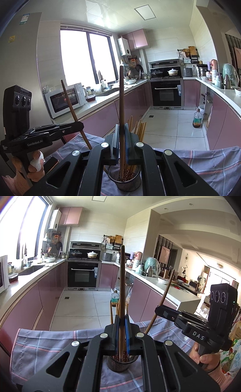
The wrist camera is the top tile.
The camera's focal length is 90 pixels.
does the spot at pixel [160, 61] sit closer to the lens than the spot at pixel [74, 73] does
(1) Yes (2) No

2

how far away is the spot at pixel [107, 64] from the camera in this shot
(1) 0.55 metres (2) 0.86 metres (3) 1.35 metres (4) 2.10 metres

4

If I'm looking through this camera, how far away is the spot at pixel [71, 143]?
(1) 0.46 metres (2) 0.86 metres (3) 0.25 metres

1

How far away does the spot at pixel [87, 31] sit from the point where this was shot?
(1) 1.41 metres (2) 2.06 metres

1

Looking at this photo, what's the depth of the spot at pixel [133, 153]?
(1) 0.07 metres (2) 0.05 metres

1

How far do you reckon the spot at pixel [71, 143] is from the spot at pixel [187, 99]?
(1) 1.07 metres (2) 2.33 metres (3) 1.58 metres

2

